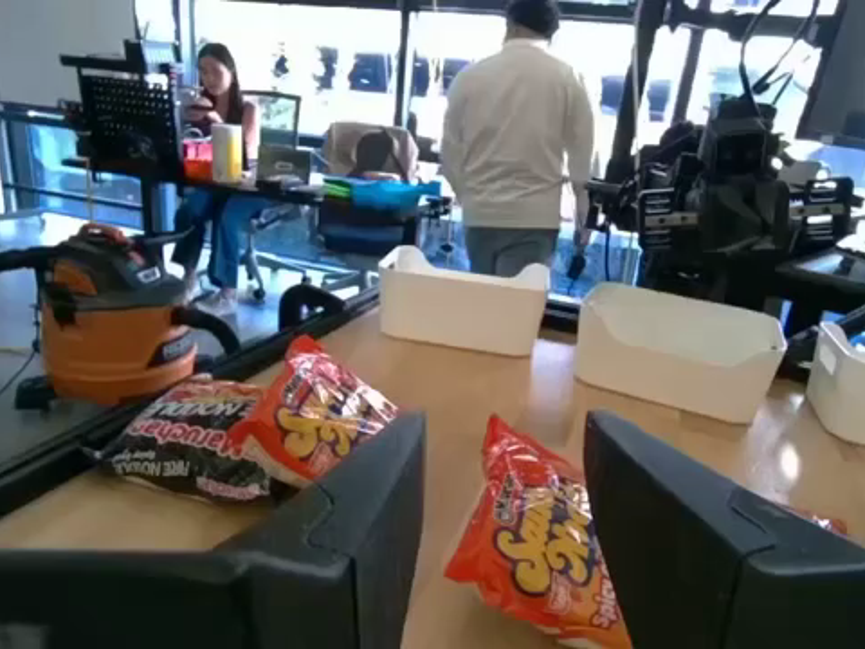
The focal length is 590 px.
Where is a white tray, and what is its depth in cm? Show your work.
Position in the image: (633, 352)
Opposite edges: (580, 330), (773, 374)
Span in the image = sqrt((773 - 580)**2 + (374 - 330)**2) = 198 px
Real span ~ 17.9 cm
Distance = focal length * real span / span in the image = 590 * 17.9 / 198 = 53.3 cm
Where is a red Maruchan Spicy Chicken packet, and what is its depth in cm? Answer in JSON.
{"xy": [321, 413], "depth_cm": 36.2}
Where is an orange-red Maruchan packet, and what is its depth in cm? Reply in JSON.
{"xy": [528, 557], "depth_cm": 28.2}
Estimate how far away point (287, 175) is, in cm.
221.7
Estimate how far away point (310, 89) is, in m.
3.349
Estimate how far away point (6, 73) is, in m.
3.370
